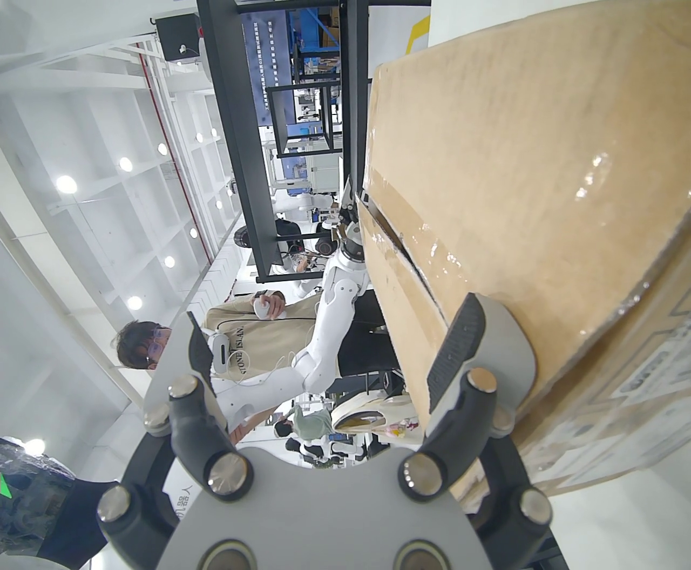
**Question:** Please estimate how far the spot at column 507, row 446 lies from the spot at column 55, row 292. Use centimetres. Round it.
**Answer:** 447 cm

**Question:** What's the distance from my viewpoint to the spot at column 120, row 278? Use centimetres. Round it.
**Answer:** 412 cm

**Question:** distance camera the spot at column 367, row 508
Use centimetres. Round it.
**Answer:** 5 cm

